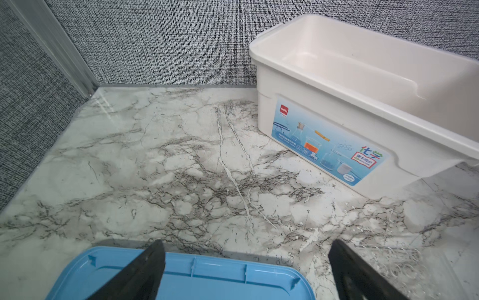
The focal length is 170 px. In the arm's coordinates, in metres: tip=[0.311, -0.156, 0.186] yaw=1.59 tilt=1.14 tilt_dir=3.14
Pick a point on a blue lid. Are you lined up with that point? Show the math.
Blue lid: at (213, 278)
Where the gripper would land, going straight down: (239, 278)
Gap right in the image: about -0.036 m
Gap up in the image: about 0.001 m
Image right, in the arm's axes = (cos(yaw), sin(yaw)) = (cos(1.59), sin(1.59)) = (-0.019, 1.000)
Image up, in the arm's axes = (-sin(yaw), cos(yaw)) = (-1.000, -0.019)
Move = gap right * image right + gap up * image up = -0.036 * (-0.019, 1.000) + 0.001 * (-1.000, -0.019) = (0.000, -0.036) m
New position = tip + move = (0.311, -0.156) + (0.000, -0.036) = (0.311, -0.192) m
Distance to move = sqrt(0.000^2 + (-0.036)^2) = 0.036 m
Lined up (within 0.02 m)? 0.036 >= 0.02, so no
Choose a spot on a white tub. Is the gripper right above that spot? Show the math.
White tub: at (383, 93)
Where the gripper would land, going straight down: (239, 278)
Gap right in the image: about 0.299 m
Gap up in the image: about 0.294 m
Image right, in the arm's axes = (cos(yaw), sin(yaw)) = (cos(1.59), sin(1.59)) = (-0.019, 1.000)
Image up, in the arm's axes = (-sin(yaw), cos(yaw)) = (-1.000, -0.019)
Move = gap right * image right + gap up * image up = 0.299 * (-0.019, 1.000) + 0.294 * (-1.000, -0.019) = (-0.300, 0.293) m
New position = tip + move = (0.311, -0.156) + (-0.300, 0.293) = (0.011, 0.137) m
Distance to move = sqrt((-0.300)^2 + 0.293^2) = 0.419 m
Lined up (within 0.02 m)? 0.419 >= 0.02, so no
